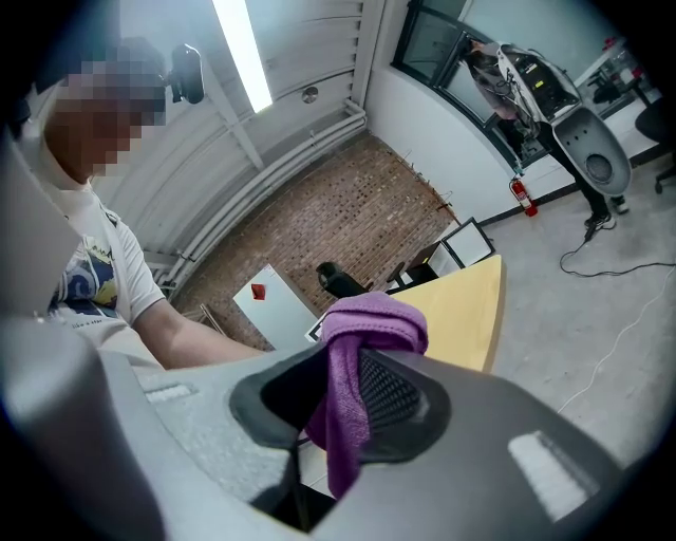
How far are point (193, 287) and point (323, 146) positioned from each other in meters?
2.83

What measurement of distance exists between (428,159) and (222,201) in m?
2.99

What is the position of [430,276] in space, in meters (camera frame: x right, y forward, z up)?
(0.917, 1.512, -0.079)

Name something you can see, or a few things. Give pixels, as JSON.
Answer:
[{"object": "cloth", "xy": [370, 323]}]

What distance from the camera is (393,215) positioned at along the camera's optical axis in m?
2.13

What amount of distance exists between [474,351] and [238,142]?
7.810 ft

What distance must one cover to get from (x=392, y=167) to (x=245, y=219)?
2.33m

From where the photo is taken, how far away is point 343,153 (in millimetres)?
2162

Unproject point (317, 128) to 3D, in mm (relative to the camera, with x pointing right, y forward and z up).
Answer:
(-354, 1935, 2110)

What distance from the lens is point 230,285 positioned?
6.366 ft

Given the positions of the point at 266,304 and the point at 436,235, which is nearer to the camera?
the point at 266,304

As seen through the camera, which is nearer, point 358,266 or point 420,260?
point 420,260

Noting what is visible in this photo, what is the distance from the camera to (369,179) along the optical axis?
214.8 centimetres

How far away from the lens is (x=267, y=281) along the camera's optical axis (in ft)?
4.61

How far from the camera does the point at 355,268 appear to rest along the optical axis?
2061mm

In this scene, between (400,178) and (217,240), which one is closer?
(217,240)

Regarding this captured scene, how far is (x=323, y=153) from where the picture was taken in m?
2.13

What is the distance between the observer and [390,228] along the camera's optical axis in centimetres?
211.8
